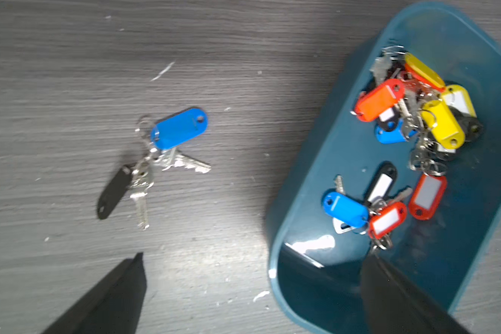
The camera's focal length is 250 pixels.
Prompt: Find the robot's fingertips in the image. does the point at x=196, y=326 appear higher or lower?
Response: Lower

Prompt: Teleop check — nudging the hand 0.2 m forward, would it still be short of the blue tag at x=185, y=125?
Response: Nope

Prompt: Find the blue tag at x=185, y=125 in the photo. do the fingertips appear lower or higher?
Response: Lower

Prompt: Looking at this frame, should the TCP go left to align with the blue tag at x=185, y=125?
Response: Yep

